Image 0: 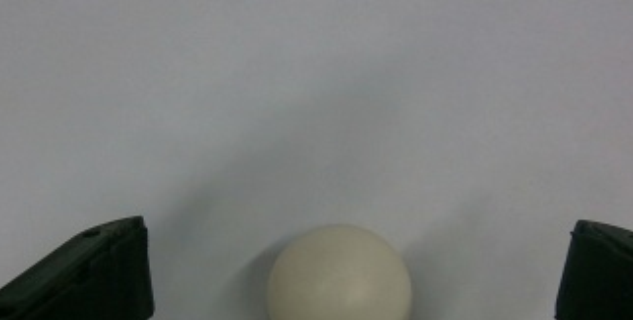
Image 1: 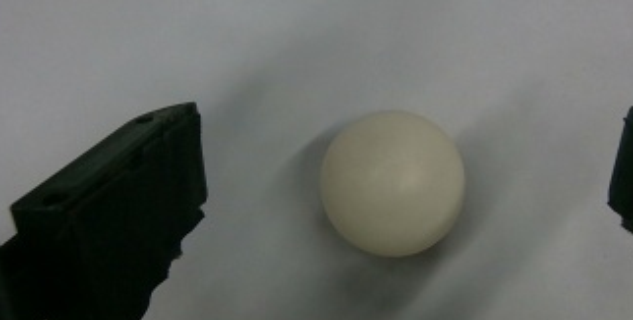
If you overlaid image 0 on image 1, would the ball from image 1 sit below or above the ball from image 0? above
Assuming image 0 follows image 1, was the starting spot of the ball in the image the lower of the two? no
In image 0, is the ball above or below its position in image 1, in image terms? below
